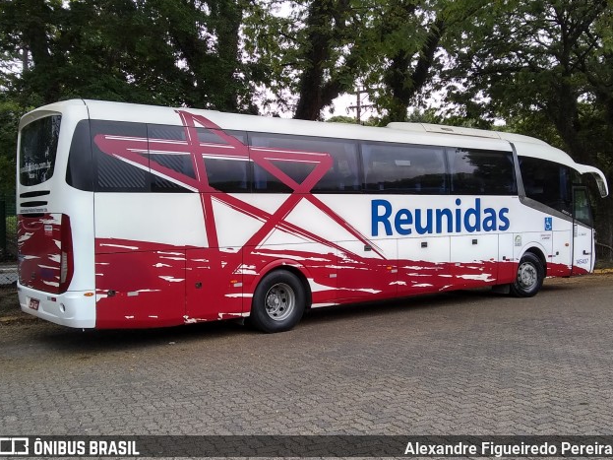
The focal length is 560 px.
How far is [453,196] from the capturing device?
36.4 feet

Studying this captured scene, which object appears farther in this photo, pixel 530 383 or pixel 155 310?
pixel 155 310

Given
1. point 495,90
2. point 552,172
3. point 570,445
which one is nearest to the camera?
point 570,445

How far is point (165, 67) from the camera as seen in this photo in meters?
10.6

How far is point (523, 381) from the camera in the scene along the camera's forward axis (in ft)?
19.5

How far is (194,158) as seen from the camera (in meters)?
7.88

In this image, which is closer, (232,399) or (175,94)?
(232,399)

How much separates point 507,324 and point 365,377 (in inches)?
161

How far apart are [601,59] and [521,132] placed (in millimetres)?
5704

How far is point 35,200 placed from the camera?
7577 millimetres

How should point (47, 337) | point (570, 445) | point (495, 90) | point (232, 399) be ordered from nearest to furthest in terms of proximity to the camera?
point (570, 445)
point (232, 399)
point (47, 337)
point (495, 90)

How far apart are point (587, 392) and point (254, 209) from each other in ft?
16.2

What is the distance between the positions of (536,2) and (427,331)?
12027 millimetres

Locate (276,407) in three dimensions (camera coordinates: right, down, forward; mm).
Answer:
(-271, 1626, 5178)

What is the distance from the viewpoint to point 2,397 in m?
5.59

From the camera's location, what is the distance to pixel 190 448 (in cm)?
425

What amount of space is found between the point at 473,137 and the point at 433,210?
2.11 metres

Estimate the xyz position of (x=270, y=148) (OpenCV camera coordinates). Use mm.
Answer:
(-558, -1252, 8648)

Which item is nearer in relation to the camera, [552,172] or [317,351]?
[317,351]

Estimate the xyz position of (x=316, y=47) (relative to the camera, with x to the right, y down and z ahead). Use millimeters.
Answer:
(221, -4089, 12676)

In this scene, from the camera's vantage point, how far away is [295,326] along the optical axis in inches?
367

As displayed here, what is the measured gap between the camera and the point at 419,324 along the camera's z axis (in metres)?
9.43

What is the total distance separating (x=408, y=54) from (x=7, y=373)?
9667mm
